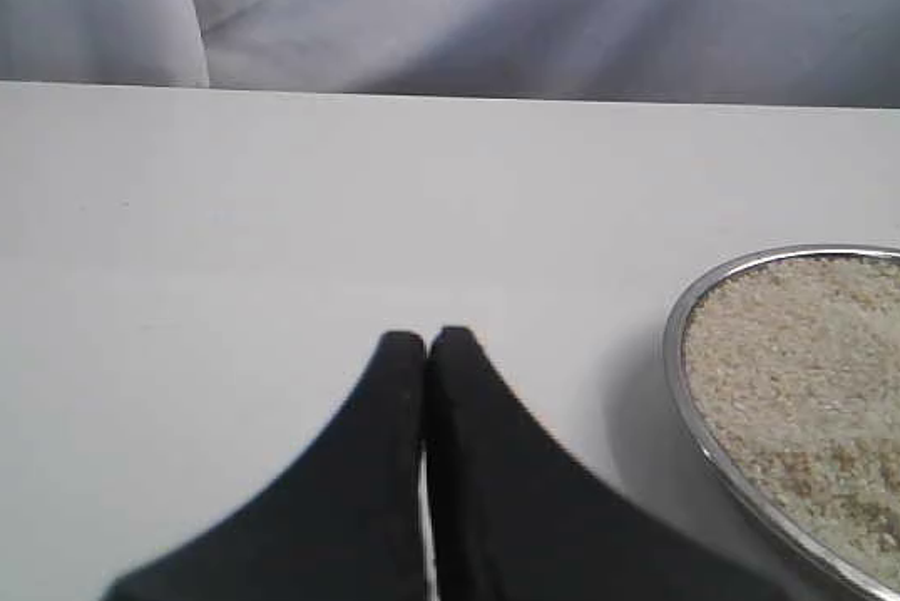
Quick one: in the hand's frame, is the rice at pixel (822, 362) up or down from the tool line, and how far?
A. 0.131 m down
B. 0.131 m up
A
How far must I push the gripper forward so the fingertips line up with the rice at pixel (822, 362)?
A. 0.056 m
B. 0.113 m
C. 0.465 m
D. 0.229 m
D
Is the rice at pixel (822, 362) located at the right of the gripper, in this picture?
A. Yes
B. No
A
